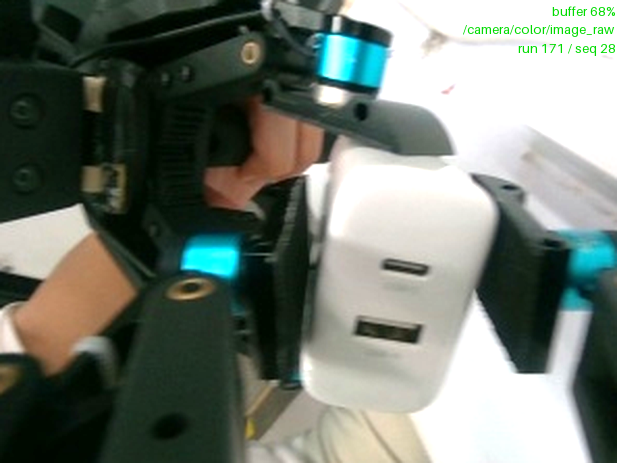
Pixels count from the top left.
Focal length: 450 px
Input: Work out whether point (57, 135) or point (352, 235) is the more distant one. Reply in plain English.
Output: That's point (57, 135).
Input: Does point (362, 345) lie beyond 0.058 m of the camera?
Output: yes
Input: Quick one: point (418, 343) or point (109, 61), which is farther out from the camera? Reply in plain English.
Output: Point (109, 61).
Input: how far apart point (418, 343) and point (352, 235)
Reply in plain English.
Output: approx 0.029 m
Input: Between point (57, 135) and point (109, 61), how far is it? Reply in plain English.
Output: Best guess: 0.027 m.
